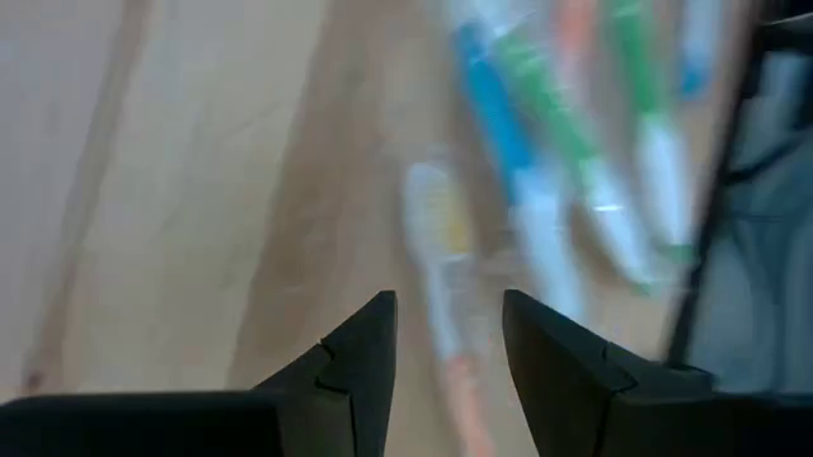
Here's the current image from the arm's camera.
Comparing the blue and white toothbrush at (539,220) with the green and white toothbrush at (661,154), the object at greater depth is the green and white toothbrush.
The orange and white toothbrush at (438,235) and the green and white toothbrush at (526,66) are 6.3 cm apart.
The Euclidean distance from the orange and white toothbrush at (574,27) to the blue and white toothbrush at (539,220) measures 7.5 cm.
